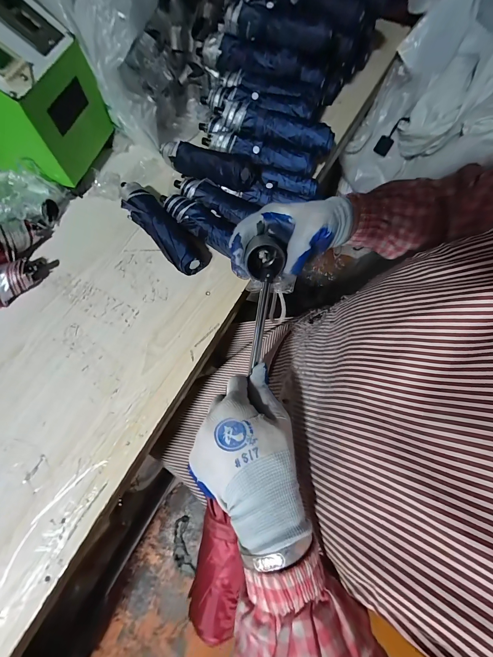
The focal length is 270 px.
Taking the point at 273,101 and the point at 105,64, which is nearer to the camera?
the point at 105,64

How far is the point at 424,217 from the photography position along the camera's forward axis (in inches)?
12.45

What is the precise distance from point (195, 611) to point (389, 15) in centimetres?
123.2

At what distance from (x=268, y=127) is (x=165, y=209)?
243mm

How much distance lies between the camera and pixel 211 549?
249 millimetres

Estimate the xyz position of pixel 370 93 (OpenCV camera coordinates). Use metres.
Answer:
(0.318, -0.604, 0.690)

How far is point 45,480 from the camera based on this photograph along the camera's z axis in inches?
14.01

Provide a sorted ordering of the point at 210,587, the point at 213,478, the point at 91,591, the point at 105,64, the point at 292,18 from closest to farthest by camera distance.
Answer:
the point at 213,478 < the point at 210,587 < the point at 105,64 < the point at 292,18 < the point at 91,591

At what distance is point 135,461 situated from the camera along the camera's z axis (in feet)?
1.221

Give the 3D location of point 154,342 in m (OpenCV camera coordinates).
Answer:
(-0.146, 0.021, 0.426)

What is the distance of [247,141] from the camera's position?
50.9cm

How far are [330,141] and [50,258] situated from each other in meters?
0.543

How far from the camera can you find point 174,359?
0.419m

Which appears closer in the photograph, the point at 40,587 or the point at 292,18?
the point at 40,587

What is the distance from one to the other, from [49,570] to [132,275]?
41.1 centimetres

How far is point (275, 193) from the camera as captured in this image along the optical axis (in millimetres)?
483

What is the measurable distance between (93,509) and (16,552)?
3.83 inches

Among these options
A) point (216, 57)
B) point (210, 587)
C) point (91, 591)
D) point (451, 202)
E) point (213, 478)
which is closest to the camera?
point (213, 478)

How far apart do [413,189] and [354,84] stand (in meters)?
0.554

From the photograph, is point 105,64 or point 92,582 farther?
point 92,582

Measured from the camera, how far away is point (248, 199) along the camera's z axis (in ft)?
1.606

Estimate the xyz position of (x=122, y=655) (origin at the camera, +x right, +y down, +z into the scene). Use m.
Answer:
(-0.401, 1.060, 0.871)

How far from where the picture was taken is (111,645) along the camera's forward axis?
2.876 feet
